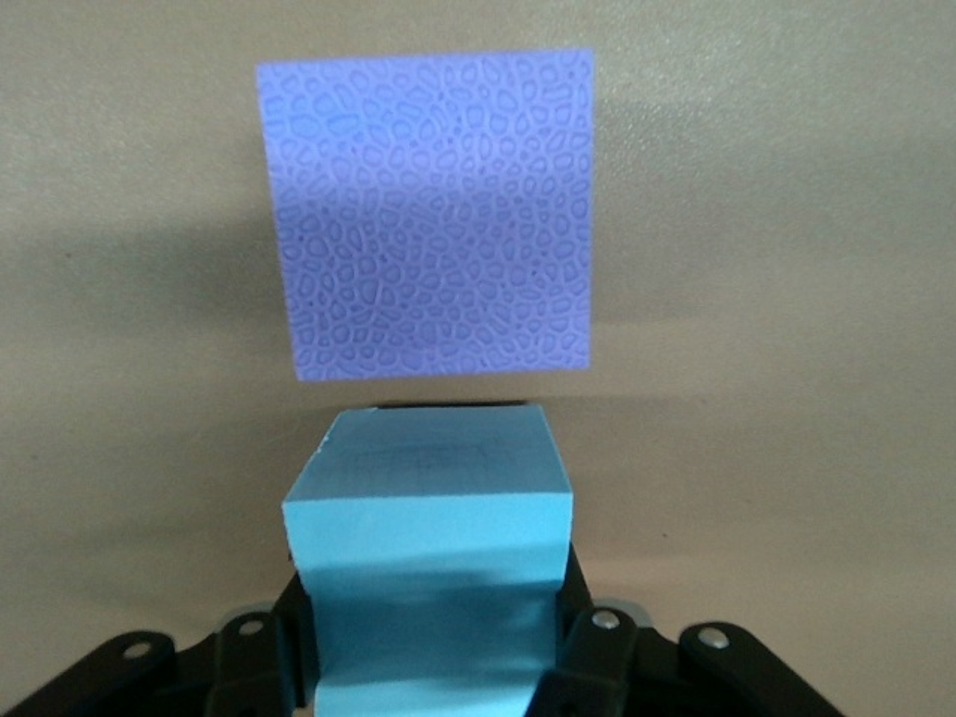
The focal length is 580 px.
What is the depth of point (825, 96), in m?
0.16
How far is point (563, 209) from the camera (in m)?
0.16
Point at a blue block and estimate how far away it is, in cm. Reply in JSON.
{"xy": [430, 560], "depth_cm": 12.8}
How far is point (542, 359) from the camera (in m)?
0.18
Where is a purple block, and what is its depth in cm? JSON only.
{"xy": [433, 218], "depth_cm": 16.5}
